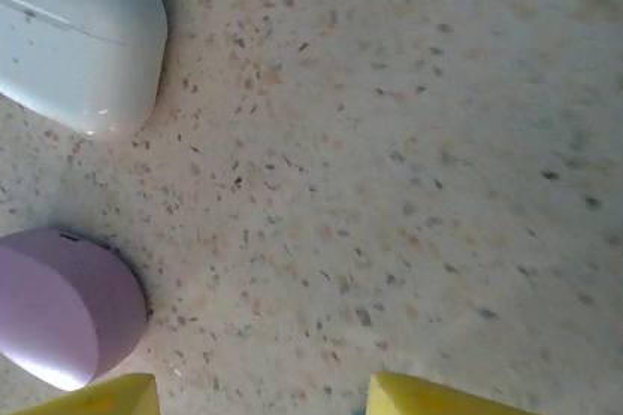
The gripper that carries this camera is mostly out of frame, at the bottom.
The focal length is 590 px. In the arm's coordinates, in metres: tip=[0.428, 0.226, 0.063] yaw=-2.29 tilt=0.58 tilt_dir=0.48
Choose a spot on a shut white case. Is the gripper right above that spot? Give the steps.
Shut white case: at (72, 35)
Spot straight below the gripper: (374, 288)
Offset right in the image ≈ -0.067 m
Offset up in the image ≈ 0.057 m
Image right, in the arm's axes = (cos(yaw), sin(yaw)) = (cos(-2.29), sin(-2.29)) = (-0.659, -0.752)
Image up, in the arm's axes = (-sin(yaw), cos(yaw)) = (0.752, -0.659)
Move = offset right × image right + offset up × image up = -0.067 × (-0.659, -0.752) + 0.057 × (0.752, -0.659) = (0.087, 0.013) m
Goal = tip + move = (0.428, 0.226) + (0.087, 0.013) = (0.515, 0.239) m
Length of the move = √(0.087² + 0.013²) = 0.088 m
Lined up (within 0.02 m)? 0.088 ≥ 0.02, so no
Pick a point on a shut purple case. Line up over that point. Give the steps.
Shut purple case: at (57, 306)
Spot straight below the gripper: (374, 288)
Offset right in the image ≈ -0.082 m
Offset up in the image ≈ -0.016 m
Image right, in the arm's axes = (cos(yaw), sin(yaw)) = (cos(-2.29), sin(-2.29)) = (-0.659, -0.752)
Image up, in the arm's axes = (-sin(yaw), cos(yaw)) = (0.752, -0.659)
Move = offset right × image right + offset up × image up = -0.082 × (-0.659, -0.752) + (-0.016) × (0.752, -0.659) = (0.042, 0.072) m
Goal = tip + move = (0.428, 0.226) + (0.042, 0.072) = (0.470, 0.298) m
Length of the move = √(0.042² + 0.072²) = 0.083 m
Lined up already (within 0.02 m)? 0.083 ≥ 0.02, so no
